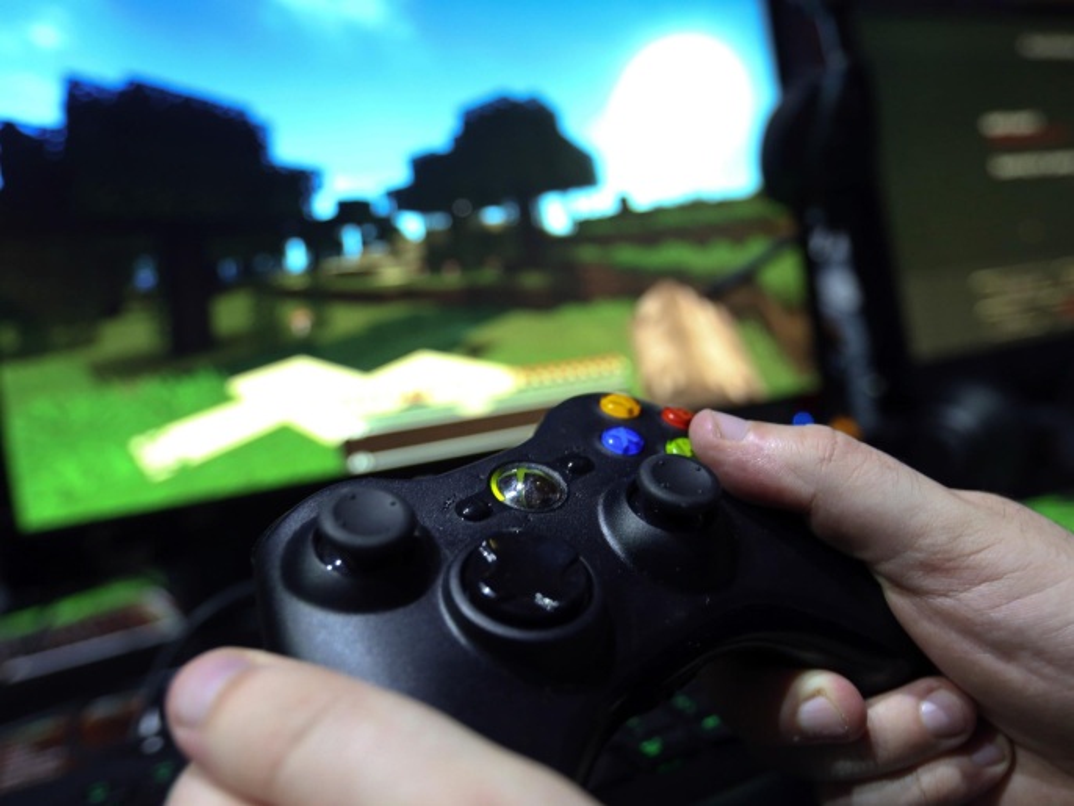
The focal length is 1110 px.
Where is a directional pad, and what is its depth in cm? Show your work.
Location: (526, 579)
Edges: (462, 570), (591, 590)
Apparent size = √((591 - 462)² + (590 - 570)²) = 131 px
Real size ≈ 2.5 cm
Distance from the camera = focal length × real size / apparent size = 1110 × 2.5 / 131 = 21.2 cm
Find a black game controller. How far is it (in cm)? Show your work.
Location: (565, 582)
Edges: (260, 578), (880, 592)
Apparent size = √((880 - 260)² + (592 - 578)²) = 620 px
Real size ≈ 12.5 cm
Distance from the camera = focal length × real size / apparent size = 1110 × 12.5 / 620 = 22.4 cm
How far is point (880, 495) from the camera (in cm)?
25.8
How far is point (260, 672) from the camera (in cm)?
18.9
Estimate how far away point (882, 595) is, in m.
0.27
